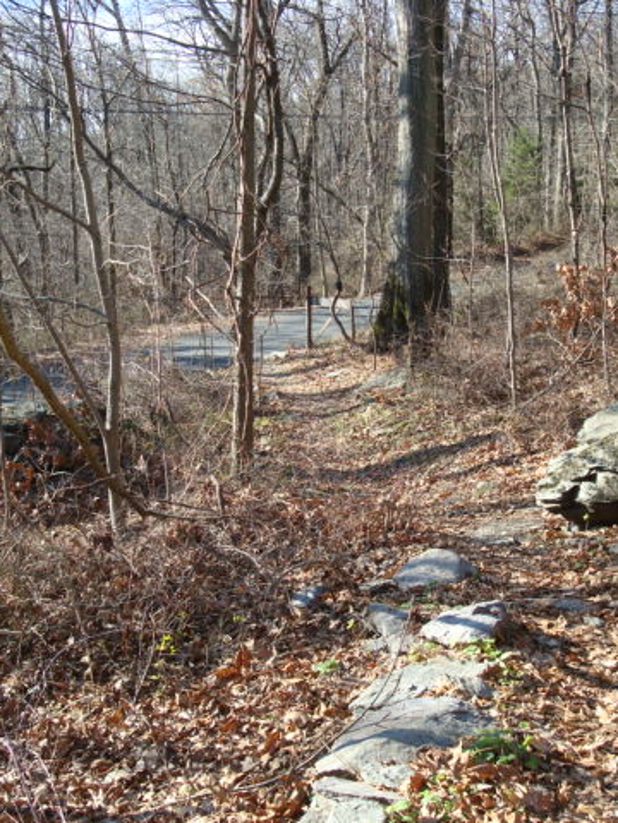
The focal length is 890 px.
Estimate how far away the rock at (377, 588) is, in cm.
583.6
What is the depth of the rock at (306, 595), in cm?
574.6
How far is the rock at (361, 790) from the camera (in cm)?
360.0
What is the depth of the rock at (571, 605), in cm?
527.1
